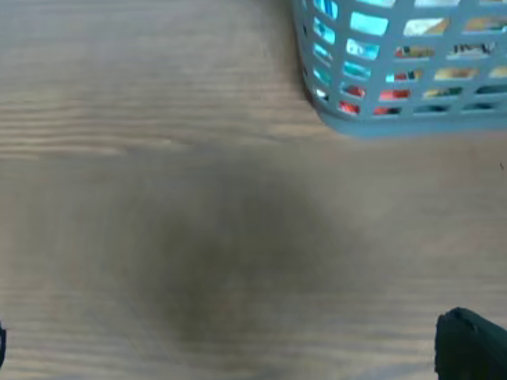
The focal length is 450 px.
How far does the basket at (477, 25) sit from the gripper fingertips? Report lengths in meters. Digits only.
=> 0.26
